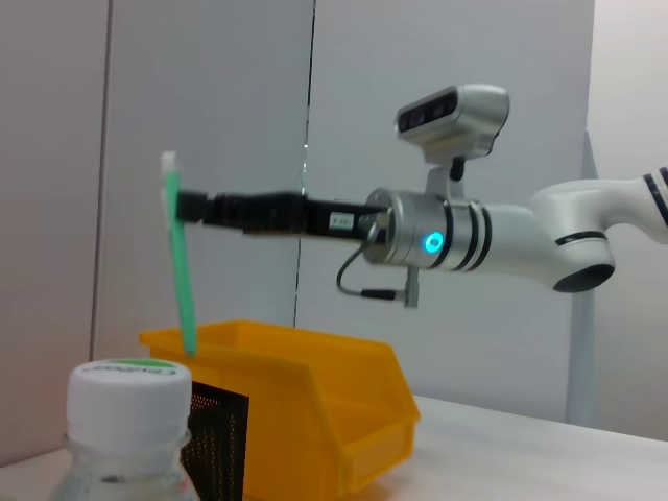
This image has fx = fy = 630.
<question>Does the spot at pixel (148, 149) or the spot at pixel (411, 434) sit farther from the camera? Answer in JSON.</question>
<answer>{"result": "spot at pixel (148, 149)"}</answer>
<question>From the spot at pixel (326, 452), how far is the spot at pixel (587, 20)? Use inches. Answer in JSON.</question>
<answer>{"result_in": 27.1}</answer>
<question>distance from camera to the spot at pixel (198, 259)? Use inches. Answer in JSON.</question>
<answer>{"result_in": 30.6}</answer>
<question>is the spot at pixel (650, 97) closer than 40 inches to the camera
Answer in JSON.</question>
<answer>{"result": false}</answer>
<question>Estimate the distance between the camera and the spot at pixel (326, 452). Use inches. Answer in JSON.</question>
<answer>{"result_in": 18.5}</answer>
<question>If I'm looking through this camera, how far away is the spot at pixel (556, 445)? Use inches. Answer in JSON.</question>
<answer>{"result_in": 28.3}</answer>
